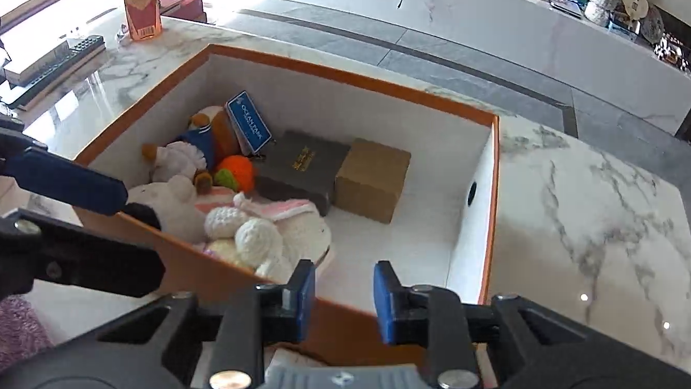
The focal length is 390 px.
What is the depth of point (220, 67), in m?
0.384
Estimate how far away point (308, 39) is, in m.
1.538
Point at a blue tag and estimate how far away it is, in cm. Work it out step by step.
Location: (249, 126)
Edge pixels: (231, 98), (260, 150)
Apparent size = sqrt((260 - 231)^2 + (150 - 98)^2) = 60 px
Real size: about 6.1 cm
Depth = focal length * real size / apparent size = 390 * 6.1 / 60 = 39.6 cm
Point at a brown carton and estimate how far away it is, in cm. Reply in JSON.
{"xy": [373, 181], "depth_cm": 35.4}
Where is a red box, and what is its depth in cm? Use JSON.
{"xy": [184, 7], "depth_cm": 97.3}
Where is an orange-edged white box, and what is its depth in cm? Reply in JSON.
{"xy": [352, 78], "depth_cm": 34.8}
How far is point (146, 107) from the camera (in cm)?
30.8
